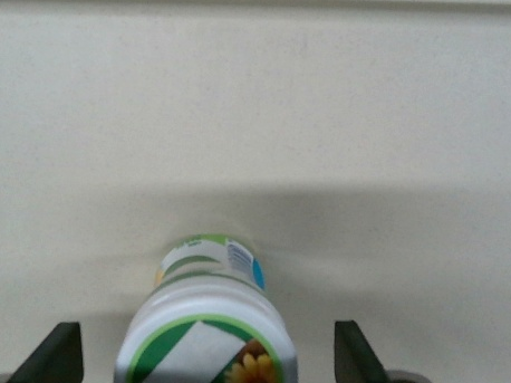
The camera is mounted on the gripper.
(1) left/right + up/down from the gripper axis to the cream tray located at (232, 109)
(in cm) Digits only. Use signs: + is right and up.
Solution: (0.7, 7.8)
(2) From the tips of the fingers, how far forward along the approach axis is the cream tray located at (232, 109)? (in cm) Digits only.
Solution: 5.4
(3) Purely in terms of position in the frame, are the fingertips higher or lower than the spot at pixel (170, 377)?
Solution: higher
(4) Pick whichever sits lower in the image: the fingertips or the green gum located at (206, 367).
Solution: the green gum located at (206, 367)
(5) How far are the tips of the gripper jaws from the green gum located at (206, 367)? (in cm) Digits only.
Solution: 2.8
